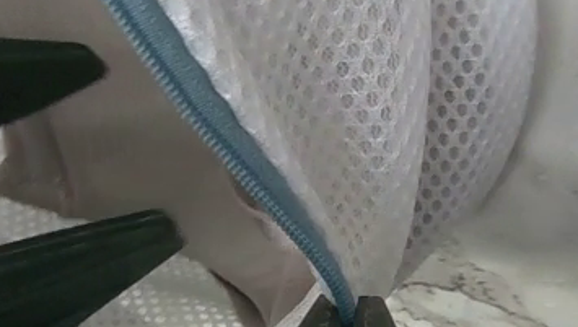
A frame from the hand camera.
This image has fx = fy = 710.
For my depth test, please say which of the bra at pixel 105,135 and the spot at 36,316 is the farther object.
bra at pixel 105,135
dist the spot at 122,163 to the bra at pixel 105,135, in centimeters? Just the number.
1.0
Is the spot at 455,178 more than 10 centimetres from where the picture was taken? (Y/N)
Y.
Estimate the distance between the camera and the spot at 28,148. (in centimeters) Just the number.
21.2
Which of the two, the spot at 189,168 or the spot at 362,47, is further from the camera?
spot at 189,168
